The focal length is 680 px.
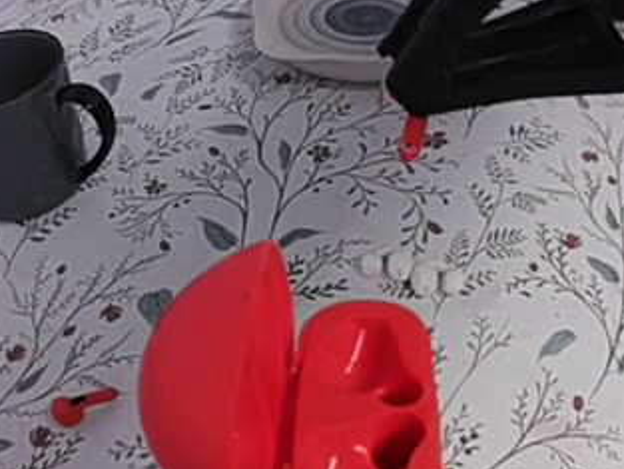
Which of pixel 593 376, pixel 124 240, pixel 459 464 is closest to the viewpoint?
pixel 459 464

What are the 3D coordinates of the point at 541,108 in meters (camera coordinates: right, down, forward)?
(0.162, -0.087, 0.455)

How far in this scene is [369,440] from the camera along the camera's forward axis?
0.09 m

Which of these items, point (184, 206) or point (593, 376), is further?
point (184, 206)

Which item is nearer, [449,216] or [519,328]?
[519,328]

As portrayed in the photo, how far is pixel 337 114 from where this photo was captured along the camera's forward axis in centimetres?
45.6

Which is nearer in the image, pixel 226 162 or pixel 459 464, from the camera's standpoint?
pixel 459 464

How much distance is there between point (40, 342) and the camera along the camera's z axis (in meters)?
0.34

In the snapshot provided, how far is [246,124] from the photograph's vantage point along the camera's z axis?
0.45 metres

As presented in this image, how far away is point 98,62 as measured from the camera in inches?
20.45

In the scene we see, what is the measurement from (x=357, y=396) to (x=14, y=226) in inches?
13.92

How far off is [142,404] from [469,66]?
129 mm

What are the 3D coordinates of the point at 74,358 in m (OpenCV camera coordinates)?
(-0.120, 0.064, 0.328)

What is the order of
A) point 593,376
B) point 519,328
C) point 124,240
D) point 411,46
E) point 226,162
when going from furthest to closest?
1. point 226,162
2. point 124,240
3. point 519,328
4. point 593,376
5. point 411,46

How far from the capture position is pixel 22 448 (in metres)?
0.29

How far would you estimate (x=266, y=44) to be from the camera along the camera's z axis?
0.47 meters

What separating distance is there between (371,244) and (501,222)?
77mm

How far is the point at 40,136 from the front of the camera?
35.9 centimetres

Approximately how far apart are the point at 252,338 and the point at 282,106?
1.283 feet

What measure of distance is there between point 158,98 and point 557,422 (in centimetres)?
34.5

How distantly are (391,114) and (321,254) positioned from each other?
13.3 cm

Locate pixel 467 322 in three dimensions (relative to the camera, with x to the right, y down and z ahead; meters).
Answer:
(0.078, 0.045, 0.336)

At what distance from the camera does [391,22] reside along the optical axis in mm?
525
